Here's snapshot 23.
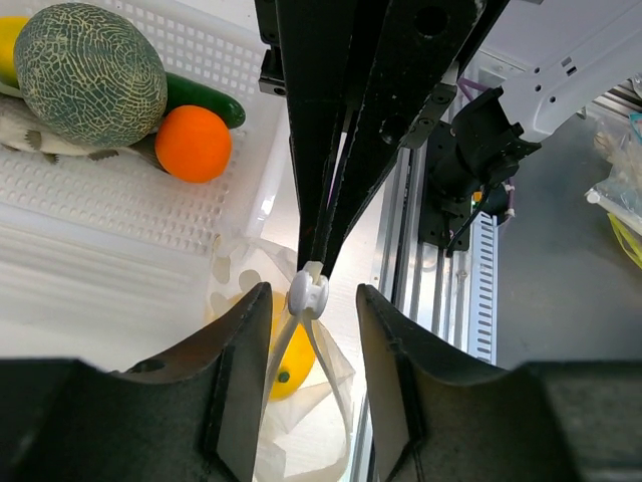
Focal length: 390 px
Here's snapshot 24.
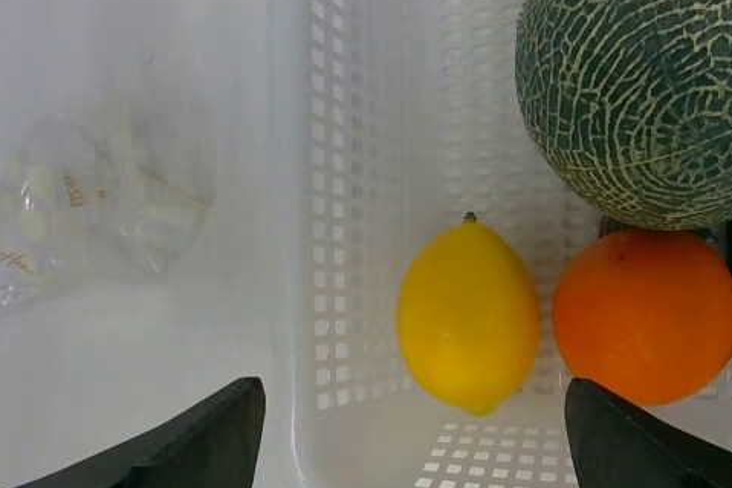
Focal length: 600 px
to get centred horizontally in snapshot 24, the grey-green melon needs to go left.
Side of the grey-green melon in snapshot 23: left.
